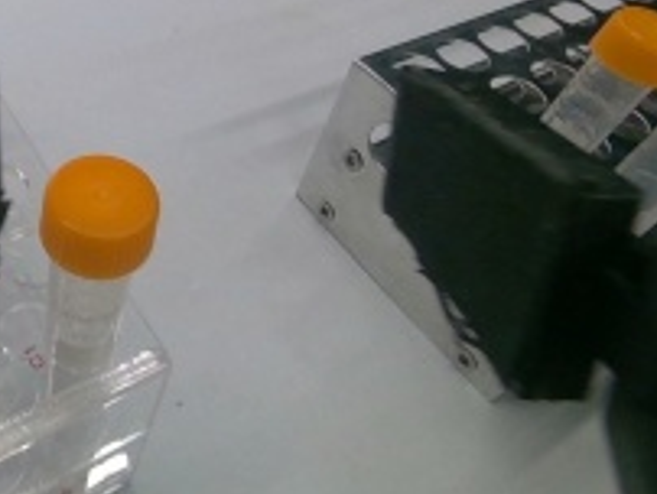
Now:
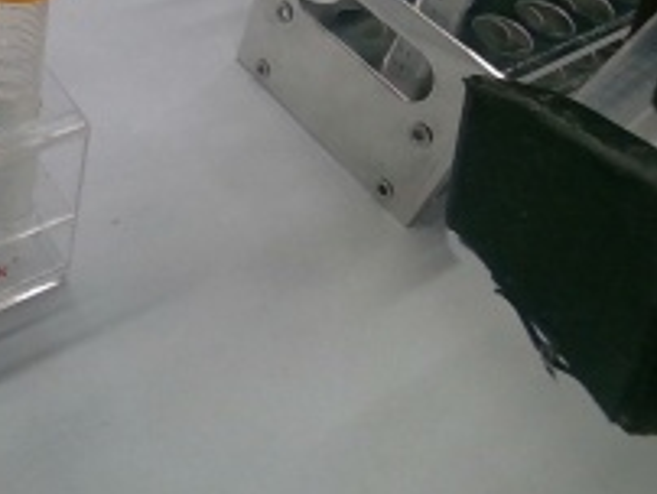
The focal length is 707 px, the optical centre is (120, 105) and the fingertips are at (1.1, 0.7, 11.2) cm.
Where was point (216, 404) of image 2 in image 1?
out of view
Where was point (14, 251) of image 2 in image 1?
[80, 476]
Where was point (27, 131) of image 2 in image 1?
[100, 377]
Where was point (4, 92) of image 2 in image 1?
[80, 342]
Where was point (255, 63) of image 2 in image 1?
[318, 203]
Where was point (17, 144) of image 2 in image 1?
[92, 394]
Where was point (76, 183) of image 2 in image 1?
[149, 408]
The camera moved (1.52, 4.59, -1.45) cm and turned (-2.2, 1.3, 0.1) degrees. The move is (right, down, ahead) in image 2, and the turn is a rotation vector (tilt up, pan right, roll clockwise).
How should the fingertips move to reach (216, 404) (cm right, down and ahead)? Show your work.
In image 1: out of view, so can't triangulate
Depth by eye: about 19.9 cm
Right of the camera = (x - centre x) * depth / focal length = (216 - 120) * 19.9 / 707 = 2.7 cm
Down from the camera = (y - centre y) * depth / focal length = (404 - 105) * 19.9 / 707 = 8.4 cm
From the fingertips = (right, down, depth) - fingertips = (2.7, 8.4, 19.9) - (1.1, 0.7, 11.2) = (1.6, 7.7, 8.7) cm
Would the fingertips close on that exact spot? no
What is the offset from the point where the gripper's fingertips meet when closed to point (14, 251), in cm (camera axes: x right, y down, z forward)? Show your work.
In image 1: (80, 476)
Lens distortion: small
With the camera's turn undone = (80, 476) rotated by (2.2, -1.3, -0.1) degrees = (65, 443)
Shift in y = 443 - 251 = 192 px
Pixels from centre = 443 - 105 = 338 px
Depth = (focal length * move down - pixels from centre * move ahead) / shift = (707 * 4.59 - 338 * (-1.45)) / 192 = (3245.13 - (-490.1)) / 192 = 3735.23 / 192 = 19.5 cm
Right of the camera = (x - centre x) * depth / focal length = (14 - 120) * 19.5 / 707 = -2.9 cm
Down from the camera = (y - centre y) * depth / focal length = (251 - 105) * 19.5 / 707 = 4.0 cm
From the fingertips = (right, down, depth) - fingertips = (-2.9, 4.0, 19.5) - (1.1, 0.7, 11.2) = (-4.0, 3.3, 8.3) cm
Would the fingertips close on that exact spot? no
